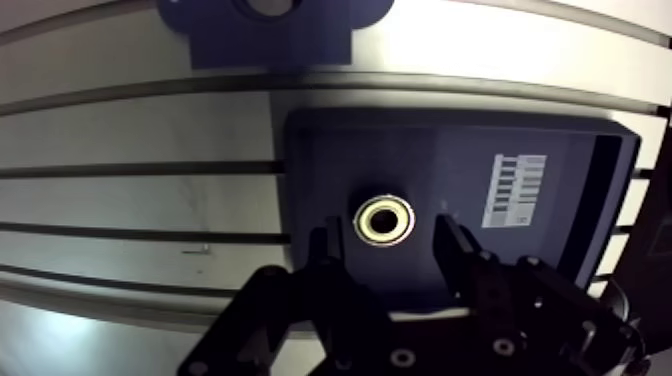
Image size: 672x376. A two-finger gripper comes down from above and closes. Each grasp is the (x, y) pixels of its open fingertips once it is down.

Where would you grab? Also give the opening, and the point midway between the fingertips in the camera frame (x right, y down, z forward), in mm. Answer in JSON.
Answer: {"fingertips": [[336, 227], [429, 205]], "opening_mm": 55, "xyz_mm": [36, 14, 220]}

